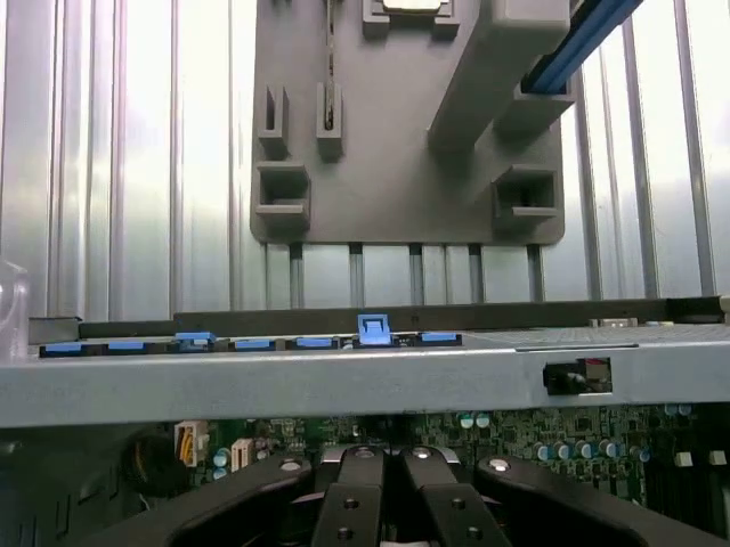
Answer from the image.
Looking through the camera, the point at <508, 219> is about 27 cm away.
The point at <258, 111> has a depth from the camera of 28 cm.
In this image, the depth of the point at <91, 46> is roughly 31 cm.
The distance between the camera and the point at <23, 133> comes out to 30 cm.
Measured from the camera, the farther of the point at <441, 56> and the point at <686, 465> is the point at <441, 56>.
The photo places the point at <560, 248> at a depth of 30 cm.
